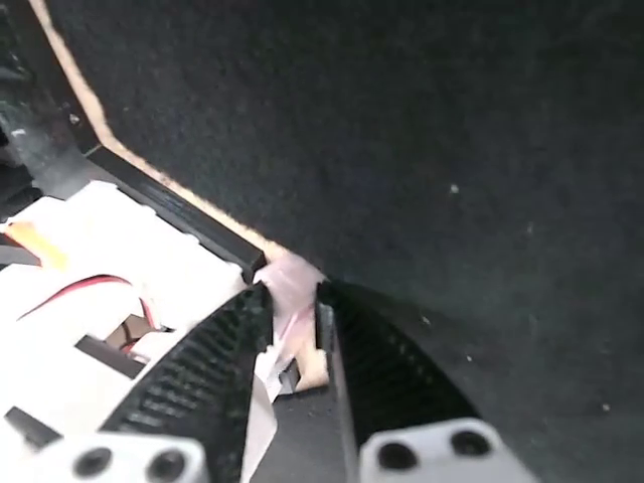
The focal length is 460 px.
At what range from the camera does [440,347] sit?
0.119 m

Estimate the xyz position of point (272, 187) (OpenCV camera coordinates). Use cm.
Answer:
(-1.1, -1.1, 10.9)

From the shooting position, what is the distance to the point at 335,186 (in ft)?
0.329

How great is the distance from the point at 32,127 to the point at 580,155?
143 millimetres

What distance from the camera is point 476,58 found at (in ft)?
0.231

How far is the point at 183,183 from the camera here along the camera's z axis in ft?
0.412

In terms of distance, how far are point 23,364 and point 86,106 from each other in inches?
3.02

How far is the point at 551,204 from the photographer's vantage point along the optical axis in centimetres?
8.0

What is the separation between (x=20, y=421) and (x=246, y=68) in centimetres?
11.6

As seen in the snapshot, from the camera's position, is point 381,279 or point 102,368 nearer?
point 381,279

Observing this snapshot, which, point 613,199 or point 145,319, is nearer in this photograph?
point 613,199

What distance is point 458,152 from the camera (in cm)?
8.2

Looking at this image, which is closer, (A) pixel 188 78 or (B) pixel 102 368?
(A) pixel 188 78

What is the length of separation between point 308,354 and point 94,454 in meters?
0.096

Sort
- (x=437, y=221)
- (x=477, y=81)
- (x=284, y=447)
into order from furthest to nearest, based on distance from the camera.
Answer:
(x=284, y=447) > (x=437, y=221) > (x=477, y=81)

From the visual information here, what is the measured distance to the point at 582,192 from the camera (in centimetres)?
7.6

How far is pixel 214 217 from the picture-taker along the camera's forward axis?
13.6cm

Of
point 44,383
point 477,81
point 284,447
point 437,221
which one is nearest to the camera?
point 477,81

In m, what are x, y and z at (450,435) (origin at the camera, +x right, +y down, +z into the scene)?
(0.023, 0.034, 0.079)

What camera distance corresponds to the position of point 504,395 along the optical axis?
11.9 centimetres

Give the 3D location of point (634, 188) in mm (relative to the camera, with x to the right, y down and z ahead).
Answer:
(50, -7, 72)

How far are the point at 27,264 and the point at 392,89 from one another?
0.133 metres

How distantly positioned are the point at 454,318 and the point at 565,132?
0.053m
